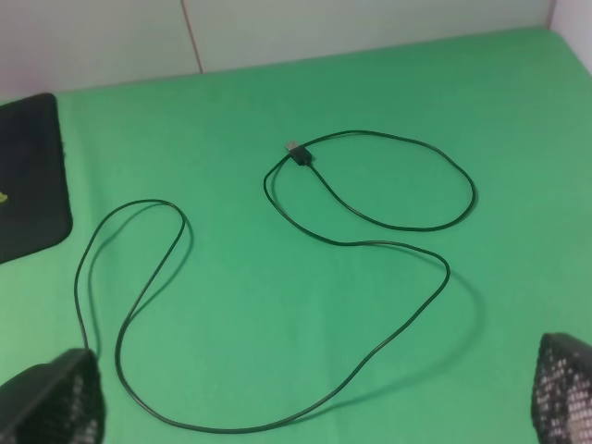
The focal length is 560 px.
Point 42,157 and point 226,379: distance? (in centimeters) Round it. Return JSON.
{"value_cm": 33}
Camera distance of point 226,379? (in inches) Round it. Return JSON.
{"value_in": 15}
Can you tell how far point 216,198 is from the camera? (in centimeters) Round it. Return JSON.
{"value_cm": 50}
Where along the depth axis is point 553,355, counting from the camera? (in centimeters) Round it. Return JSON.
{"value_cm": 11}
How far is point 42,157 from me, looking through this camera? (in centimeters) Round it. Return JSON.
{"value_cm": 57}
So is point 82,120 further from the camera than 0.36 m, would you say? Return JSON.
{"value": true}
